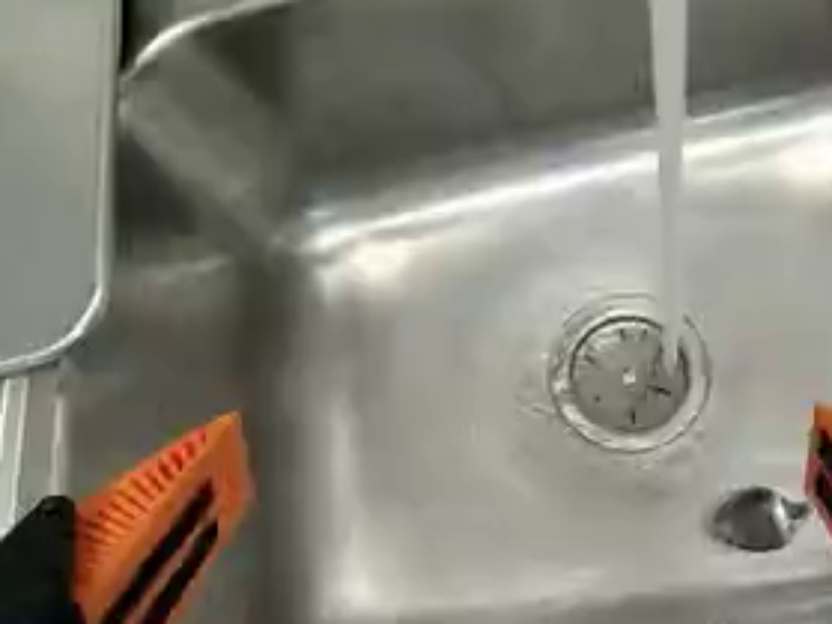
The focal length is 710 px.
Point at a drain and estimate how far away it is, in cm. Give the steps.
Pixel: (621, 395)
Endpoints: (550, 374), (708, 374)
Span in pixels = 708 - 550 = 158 px
Actual span: about 11.2 cm
Distance from the camera = focal length * actual span / span in pixels = 710 * 11.2 / 158 = 50.3 cm
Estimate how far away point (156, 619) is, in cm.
14.0
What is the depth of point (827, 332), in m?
0.494
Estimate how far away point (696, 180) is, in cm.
53.7
